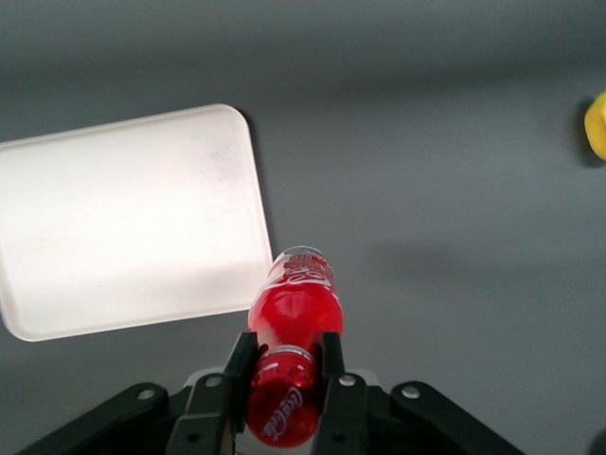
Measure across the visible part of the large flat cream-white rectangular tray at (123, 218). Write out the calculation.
Actual span ≈ 27.2 cm
Edges: (112, 123), (142, 326)
Span in the image = √((142 − 112)² + (326 − 123)²) = 205 px
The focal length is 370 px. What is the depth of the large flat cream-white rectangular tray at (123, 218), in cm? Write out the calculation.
Distance = focal length × actual span / span in the image = 370 × 27.2 / 205 = 49.1 cm
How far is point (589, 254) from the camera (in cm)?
48.6
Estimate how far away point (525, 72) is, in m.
0.46
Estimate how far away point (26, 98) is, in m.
0.46
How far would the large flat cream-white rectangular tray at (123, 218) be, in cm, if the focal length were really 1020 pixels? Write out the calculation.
Distance = focal length × actual span / span in the image = 1020 × 27.2 / 205 = 135.3 cm
